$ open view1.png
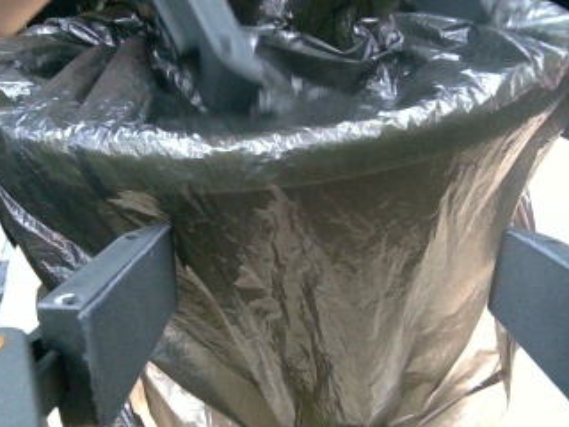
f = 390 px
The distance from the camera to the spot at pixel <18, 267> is 0.364 meters.
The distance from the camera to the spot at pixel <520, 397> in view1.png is 0.220 meters.
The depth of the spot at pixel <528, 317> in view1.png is 0.082 meters.
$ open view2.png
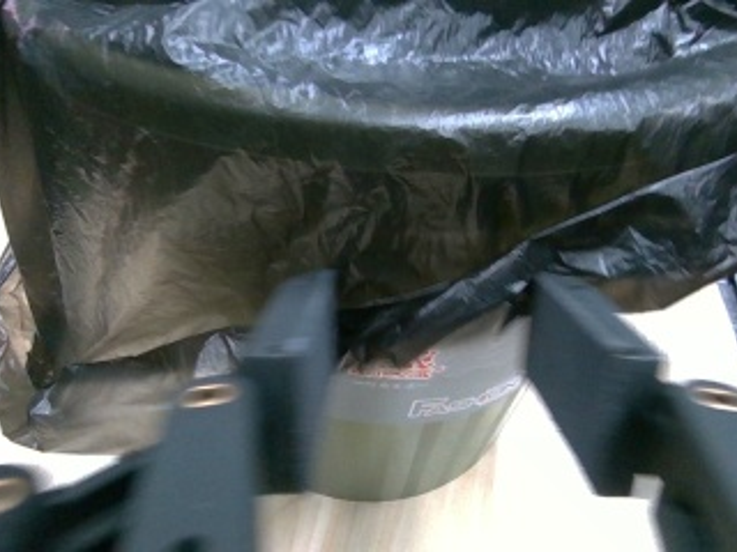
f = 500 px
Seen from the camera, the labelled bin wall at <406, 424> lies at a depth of 0.174 meters.
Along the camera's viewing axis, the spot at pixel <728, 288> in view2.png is 1.352 meters out.
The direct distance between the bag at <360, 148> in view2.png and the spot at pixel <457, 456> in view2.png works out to 0.167 meters.
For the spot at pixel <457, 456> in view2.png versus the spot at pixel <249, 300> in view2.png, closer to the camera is the spot at pixel <249, 300> in view2.png.
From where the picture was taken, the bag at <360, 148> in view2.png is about 0.085 meters away.
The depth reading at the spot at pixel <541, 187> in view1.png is 0.373 meters.
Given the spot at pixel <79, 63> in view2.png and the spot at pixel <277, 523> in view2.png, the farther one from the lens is the spot at pixel <277, 523> in view2.png.
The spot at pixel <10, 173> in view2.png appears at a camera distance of 0.103 meters.
